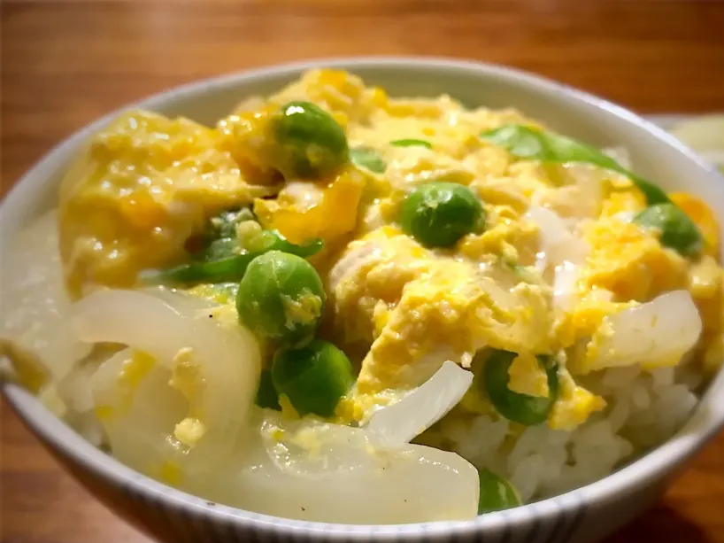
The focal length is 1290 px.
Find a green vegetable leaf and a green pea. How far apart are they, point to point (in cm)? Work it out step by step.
Green vegetable leaf: at (564, 154), depth ~ 18.4 cm
Green pea: at (281, 298), depth ~ 15.0 cm
Difference across the image ~ 4.2 cm
Depth difference = 18.4 - 15.0 = 3.4 cm
Straight-line distance = sqrt(difference across the image**2 + depth difference**2) = sqrt(4.2**2 + 3.4**2) = 5.4 cm
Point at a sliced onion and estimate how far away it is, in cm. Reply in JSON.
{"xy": [337, 476], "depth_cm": 14.6}
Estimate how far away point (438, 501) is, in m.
0.144
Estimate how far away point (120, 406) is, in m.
0.153
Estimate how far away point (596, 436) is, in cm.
16.2
